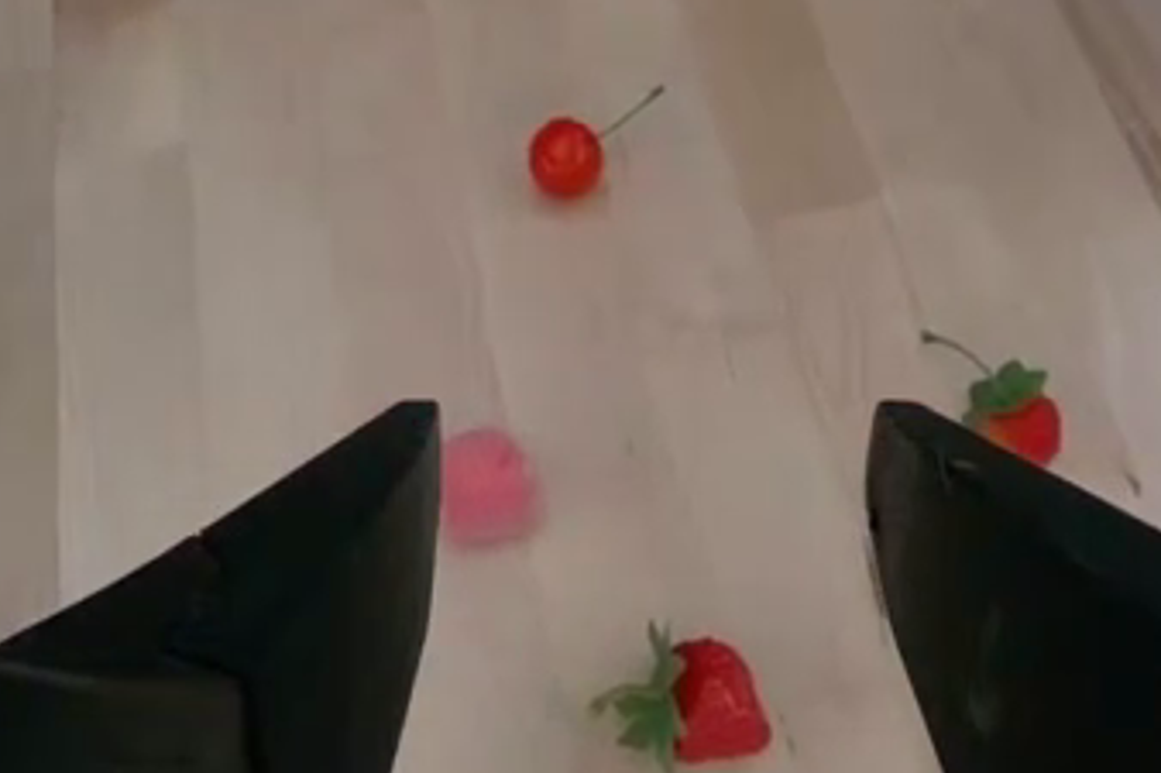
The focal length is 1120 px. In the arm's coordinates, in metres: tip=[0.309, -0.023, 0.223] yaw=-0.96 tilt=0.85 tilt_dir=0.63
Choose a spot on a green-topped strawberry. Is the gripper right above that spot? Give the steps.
Green-topped strawberry: pixel (1018, 413)
Going straight down, the gripper lands at: (615, 717)
Gap right in the image ≈ 0.124 m
Gap up in the image ≈ 0.083 m
Image right, in the arm's axes = (cos(yaw), sin(yaw)) = (cos(-0.96), sin(-0.96)) = (0.574, -0.819)
Image up, in the arm's axes = (-sin(yaw), cos(yaw)) = (0.819, 0.574)
Move = gap right × image right + gap up × image up = 0.124 × (0.574, -0.819) + 0.083 × (0.819, 0.574) = (0.139, -0.054) m
Goal = tip + move = (0.309, -0.023) + (0.139, -0.054) = (0.448, -0.077) m
Length of the move = √(0.139² + (-0.054)²) = 0.149 m
Lined up (within 0.02 m)? 0.149 ≥ 0.02, so no
